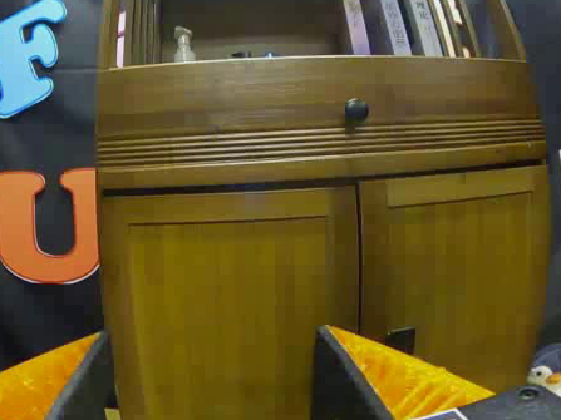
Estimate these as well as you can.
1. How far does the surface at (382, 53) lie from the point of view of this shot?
0.611 meters
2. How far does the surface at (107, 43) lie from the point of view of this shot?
0.374 meters
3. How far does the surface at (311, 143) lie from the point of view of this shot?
0.382 meters
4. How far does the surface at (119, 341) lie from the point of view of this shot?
0.375 meters
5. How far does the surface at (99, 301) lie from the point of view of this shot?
0.767 meters
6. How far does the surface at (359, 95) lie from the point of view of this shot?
0.387 meters
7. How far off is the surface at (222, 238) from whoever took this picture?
0.380 meters
